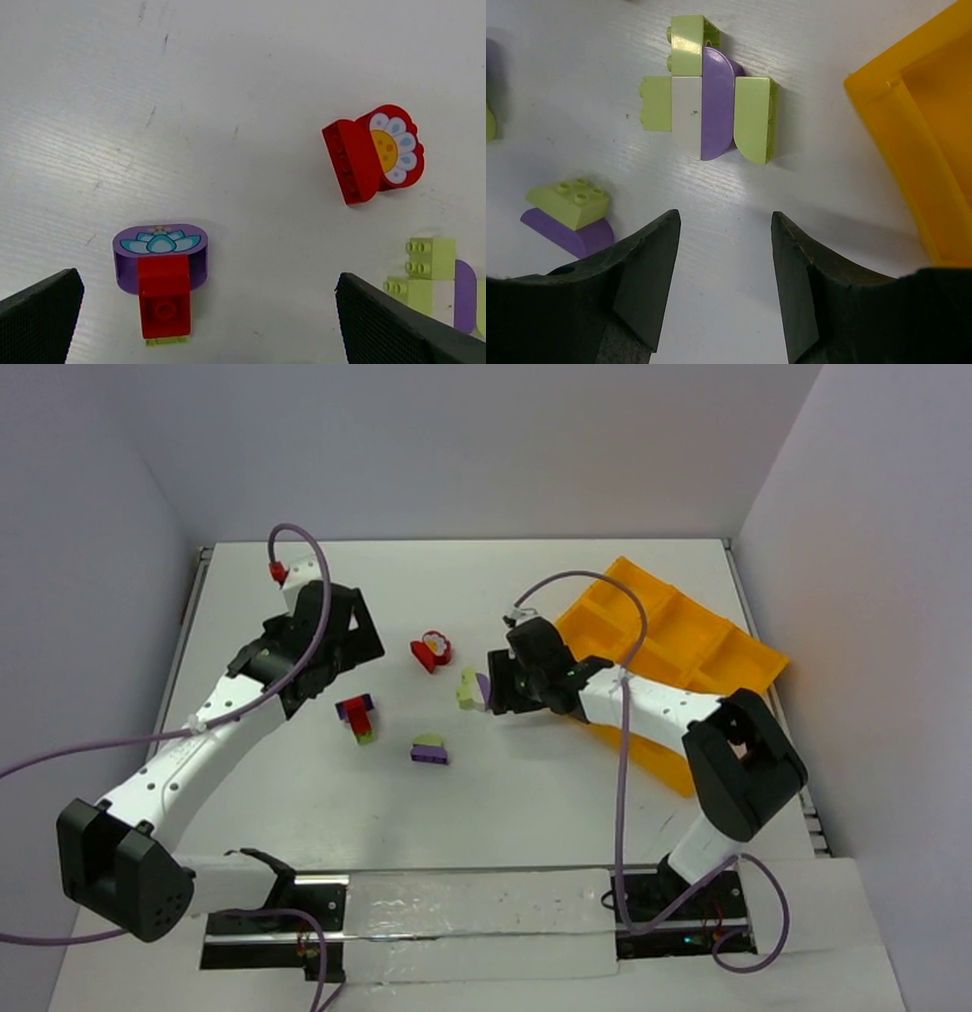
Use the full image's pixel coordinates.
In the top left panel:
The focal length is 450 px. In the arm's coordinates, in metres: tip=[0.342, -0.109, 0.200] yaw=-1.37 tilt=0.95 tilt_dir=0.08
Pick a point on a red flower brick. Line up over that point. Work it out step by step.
Red flower brick: pixel (374, 154)
Spot straight below the gripper: (180, 265)
Error right in the image: about 0.141 m
Error up in the image: about 0.081 m
Image right, in the arm's axes = (cos(yaw), sin(yaw)) = (cos(-1.37), sin(-1.37)) = (0.199, -0.980)
Image up, in the arm's axes = (-sin(yaw), cos(yaw)) = (0.980, 0.199)
Move = error right * image right + error up * image up = 0.141 * (0.199, -0.980) + 0.081 * (0.980, 0.199) = (0.107, -0.122) m
Goal = tip + move = (0.342, -0.109) + (0.107, -0.122) = (0.449, -0.231) m
Length of the move = sqrt(0.107^2 + (-0.122)^2) = 0.162 m
Lined up before the move (within 0.02 m)? 0.162 >= 0.02, so no
